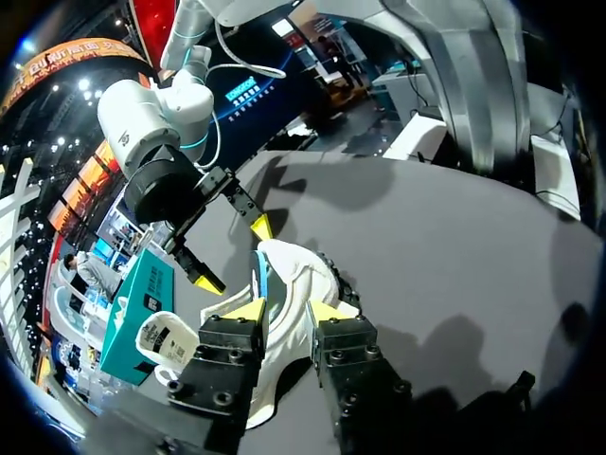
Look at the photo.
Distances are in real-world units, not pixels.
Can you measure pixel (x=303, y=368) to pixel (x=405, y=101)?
about 1167 mm
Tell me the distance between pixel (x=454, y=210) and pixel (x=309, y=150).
about 2514 mm
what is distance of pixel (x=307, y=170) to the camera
about 505 mm
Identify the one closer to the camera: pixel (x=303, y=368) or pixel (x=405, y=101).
pixel (x=303, y=368)
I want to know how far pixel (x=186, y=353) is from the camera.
about 158 mm
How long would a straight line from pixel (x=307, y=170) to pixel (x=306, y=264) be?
about 374 mm
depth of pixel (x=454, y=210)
about 201 mm
